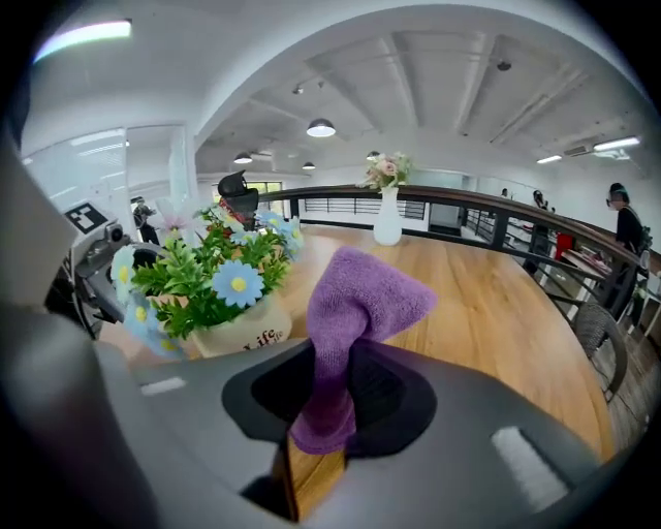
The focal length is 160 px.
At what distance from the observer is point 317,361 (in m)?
0.09

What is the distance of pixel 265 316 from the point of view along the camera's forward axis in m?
0.16

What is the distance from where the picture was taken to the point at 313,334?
0.306 ft

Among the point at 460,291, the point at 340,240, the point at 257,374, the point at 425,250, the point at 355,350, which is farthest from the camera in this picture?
the point at 340,240

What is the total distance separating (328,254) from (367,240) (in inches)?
8.11

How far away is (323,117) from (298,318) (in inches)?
219.47

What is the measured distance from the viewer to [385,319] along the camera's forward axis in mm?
89

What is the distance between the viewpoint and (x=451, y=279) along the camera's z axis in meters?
0.33

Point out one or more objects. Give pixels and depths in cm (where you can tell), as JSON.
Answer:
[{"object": "purple cloth", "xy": [351, 309], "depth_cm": 9.3}, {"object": "plant", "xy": [212, 274]}]

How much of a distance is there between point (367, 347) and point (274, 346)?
0.169ft

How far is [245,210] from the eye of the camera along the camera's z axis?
98.6cm

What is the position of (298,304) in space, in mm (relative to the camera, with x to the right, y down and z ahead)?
(-61, 75, 268)

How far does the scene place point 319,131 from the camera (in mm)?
2395

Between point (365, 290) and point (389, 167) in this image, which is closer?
point (365, 290)

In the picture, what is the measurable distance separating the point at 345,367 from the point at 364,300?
4.7cm

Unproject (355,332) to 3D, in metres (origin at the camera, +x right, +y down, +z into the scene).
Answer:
(0.014, 0.043, 0.091)

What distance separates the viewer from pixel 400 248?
517 mm

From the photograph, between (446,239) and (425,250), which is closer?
(425,250)
